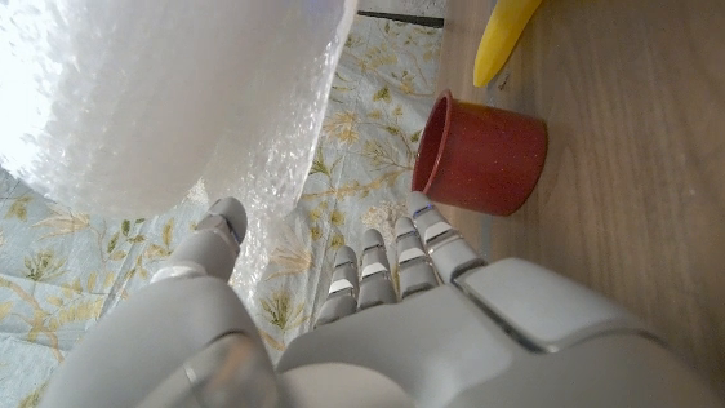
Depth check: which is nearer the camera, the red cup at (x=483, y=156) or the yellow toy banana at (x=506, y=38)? the red cup
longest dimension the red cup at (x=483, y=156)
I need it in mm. 105 mm
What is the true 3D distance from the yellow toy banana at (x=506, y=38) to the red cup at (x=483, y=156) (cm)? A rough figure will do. 17 cm
